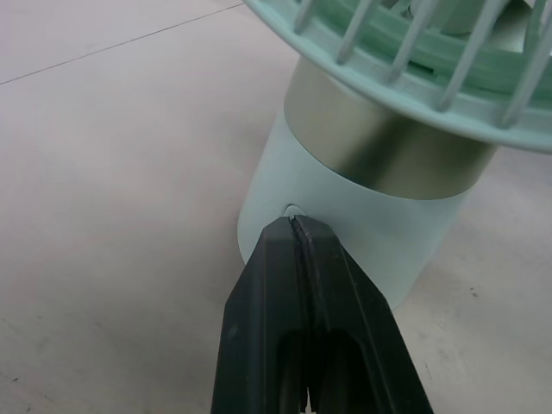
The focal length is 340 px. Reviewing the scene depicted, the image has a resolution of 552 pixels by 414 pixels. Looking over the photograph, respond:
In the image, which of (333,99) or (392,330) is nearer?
(392,330)

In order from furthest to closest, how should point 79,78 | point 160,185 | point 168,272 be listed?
1. point 79,78
2. point 160,185
3. point 168,272

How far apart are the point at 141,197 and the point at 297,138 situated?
3.38 inches

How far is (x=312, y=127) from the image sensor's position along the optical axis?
9.1cm

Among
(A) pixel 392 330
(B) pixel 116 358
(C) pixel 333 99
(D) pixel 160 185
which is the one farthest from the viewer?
(D) pixel 160 185

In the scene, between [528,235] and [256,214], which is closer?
[256,214]

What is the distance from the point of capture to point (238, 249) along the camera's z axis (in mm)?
138

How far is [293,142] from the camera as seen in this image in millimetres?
99

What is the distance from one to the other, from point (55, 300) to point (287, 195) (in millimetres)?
86

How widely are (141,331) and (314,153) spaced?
0.080m

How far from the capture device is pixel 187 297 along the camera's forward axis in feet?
0.394

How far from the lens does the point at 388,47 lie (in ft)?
0.203

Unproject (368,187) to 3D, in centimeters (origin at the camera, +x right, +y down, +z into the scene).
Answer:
(2.4, -0.5, 8.9)

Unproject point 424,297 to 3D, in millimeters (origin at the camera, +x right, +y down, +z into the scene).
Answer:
(60, 36, 136)

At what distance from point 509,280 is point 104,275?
0.551 feet

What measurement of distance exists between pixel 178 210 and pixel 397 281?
0.305 ft

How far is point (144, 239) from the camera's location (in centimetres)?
13.4

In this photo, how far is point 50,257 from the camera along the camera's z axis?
123mm

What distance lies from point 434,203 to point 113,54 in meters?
0.245

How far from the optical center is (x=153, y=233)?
0.137 meters

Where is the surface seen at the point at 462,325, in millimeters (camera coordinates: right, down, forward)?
(71, 46, 130)

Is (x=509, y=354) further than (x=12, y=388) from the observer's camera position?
Yes

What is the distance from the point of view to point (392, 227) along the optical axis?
0.316 feet
